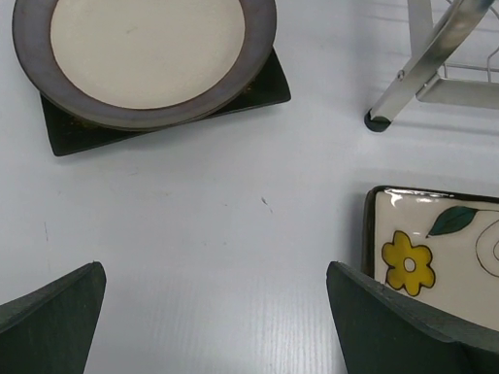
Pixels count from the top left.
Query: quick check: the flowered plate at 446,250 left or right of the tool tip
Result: right
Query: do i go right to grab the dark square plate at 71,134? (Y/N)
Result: N
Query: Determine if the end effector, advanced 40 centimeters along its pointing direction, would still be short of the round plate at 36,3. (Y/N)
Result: N
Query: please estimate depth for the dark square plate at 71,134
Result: 31.2 centimeters
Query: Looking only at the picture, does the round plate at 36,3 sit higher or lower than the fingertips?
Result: higher
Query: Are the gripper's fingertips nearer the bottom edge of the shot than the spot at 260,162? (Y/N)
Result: Y
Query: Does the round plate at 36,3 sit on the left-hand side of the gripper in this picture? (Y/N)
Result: Y
